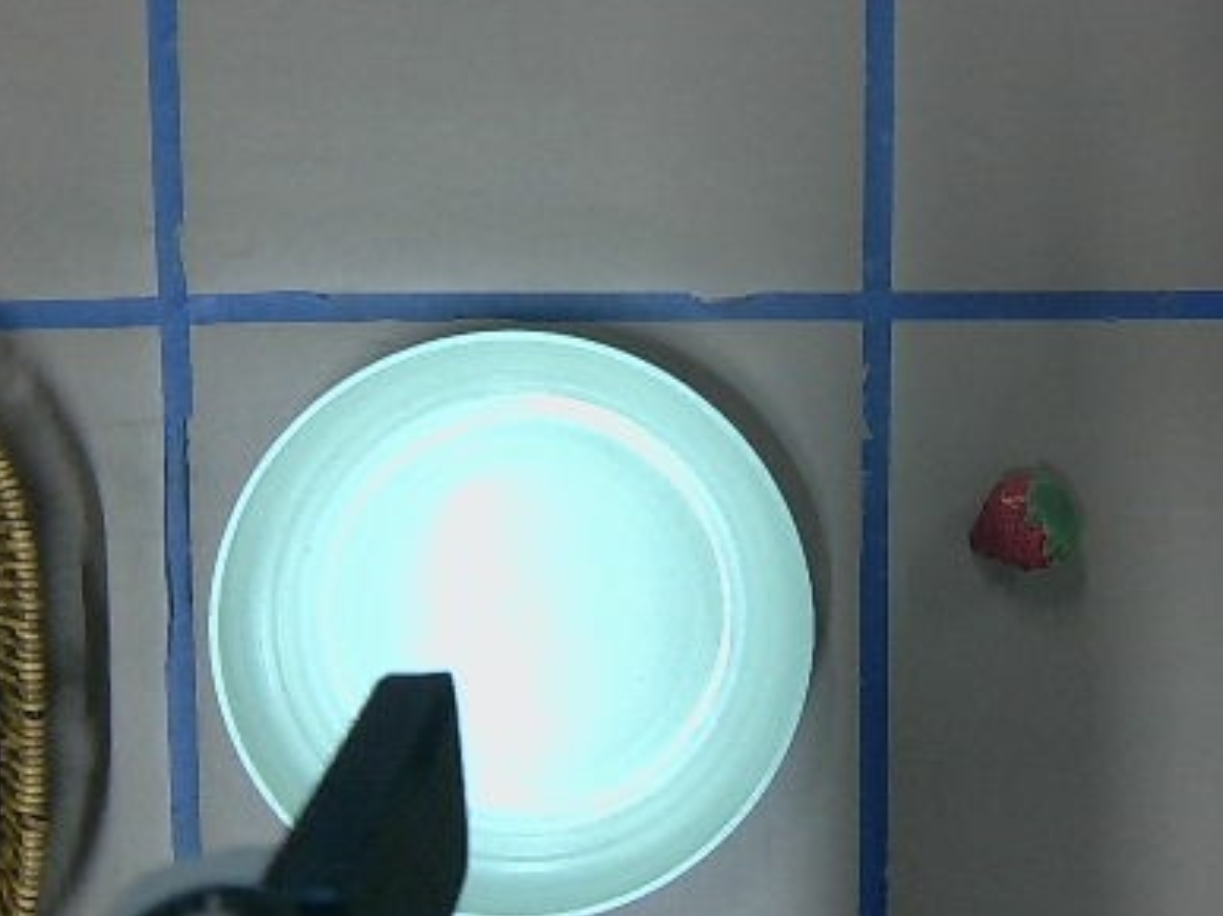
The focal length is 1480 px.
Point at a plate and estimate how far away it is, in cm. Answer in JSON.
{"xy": [523, 513], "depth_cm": 50.0}
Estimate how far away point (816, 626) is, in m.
0.514
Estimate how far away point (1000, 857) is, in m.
0.522
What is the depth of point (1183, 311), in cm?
51.0
